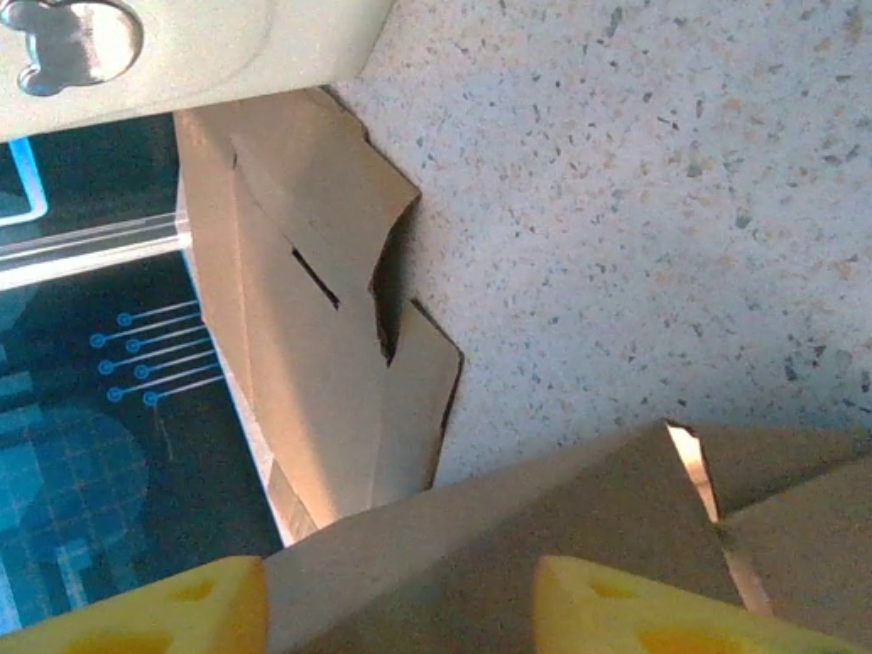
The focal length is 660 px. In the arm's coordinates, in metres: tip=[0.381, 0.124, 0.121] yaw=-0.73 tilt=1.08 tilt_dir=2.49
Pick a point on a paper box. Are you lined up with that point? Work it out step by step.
Paper box: pixel (404, 604)
Where the gripper would land if lowered vertically: (865, 379)
Error right in the image ≈ -0.003 m
Error up in the image ≈ -0.007 m
Image right, in the arm's axes = (cos(yaw), sin(yaw)) = (cos(-0.73), sin(-0.73)) = (0.745, -0.667)
Image up, in the arm's axes = (-sin(yaw), cos(yaw)) = (0.667, 0.745)
Move = error right × image right + error up × image up = -0.003 × (0.745, -0.667) + (-0.007) × (0.667, 0.745) = (-0.007, -0.003) m
Goal = tip + move = (0.381, 0.124) + (-0.007, -0.003) = (0.374, 0.121) m
Length of the move = √((-0.007)² + (-0.003)²) = 0.008 m
Lined up (within 0.02 m)? 0.008 < 0.02, so yes
